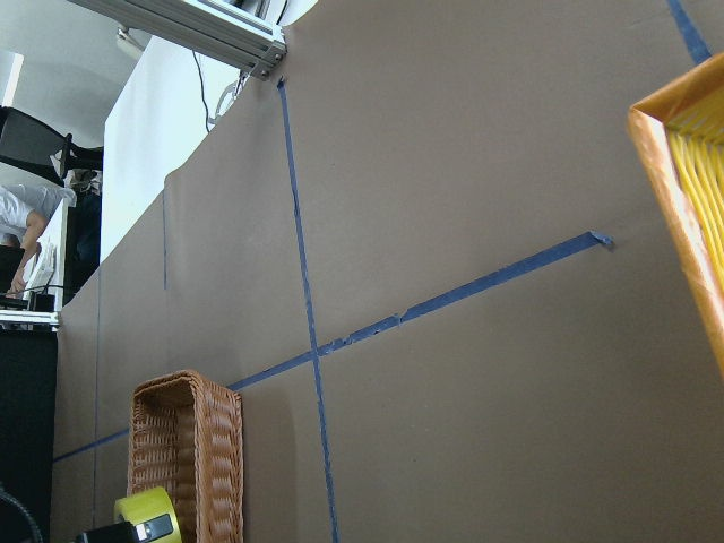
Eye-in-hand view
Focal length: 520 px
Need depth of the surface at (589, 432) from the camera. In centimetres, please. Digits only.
31.8

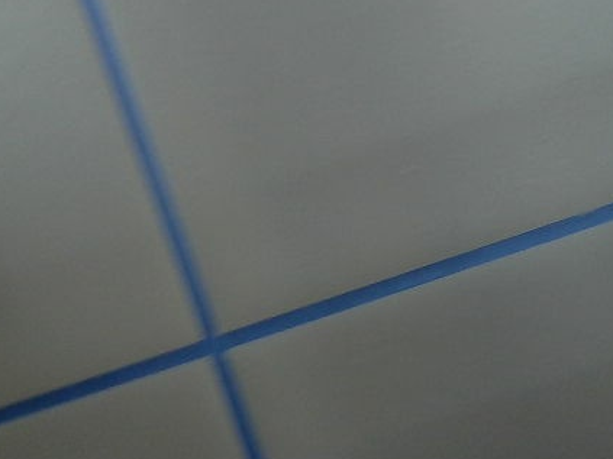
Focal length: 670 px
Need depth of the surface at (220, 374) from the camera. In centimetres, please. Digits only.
40.8

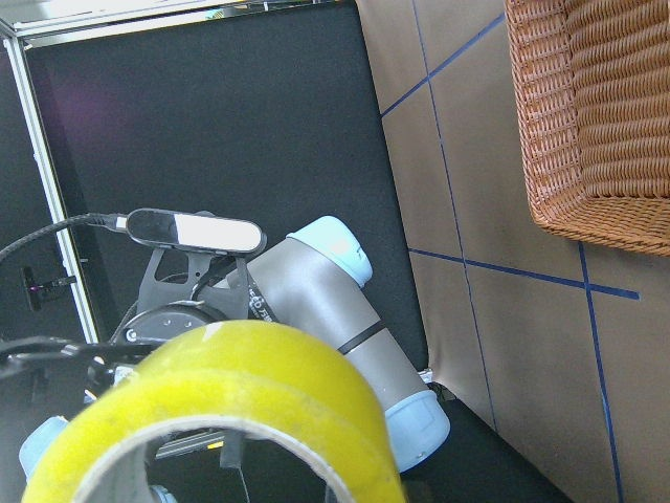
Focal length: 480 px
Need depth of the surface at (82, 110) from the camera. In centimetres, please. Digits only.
132.6

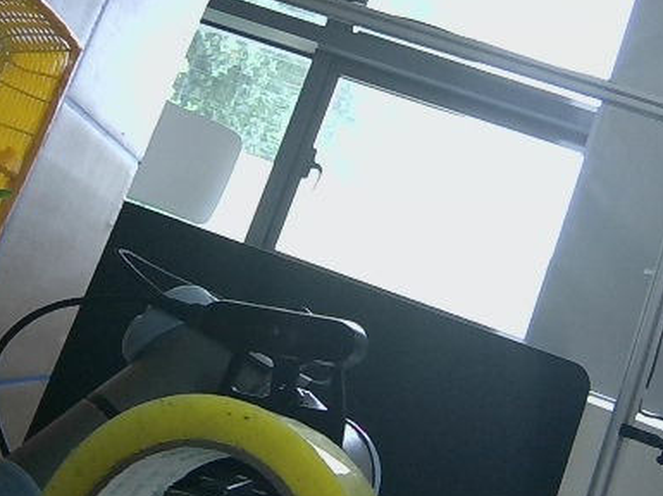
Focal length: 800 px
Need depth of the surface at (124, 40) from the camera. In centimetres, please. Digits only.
119.8

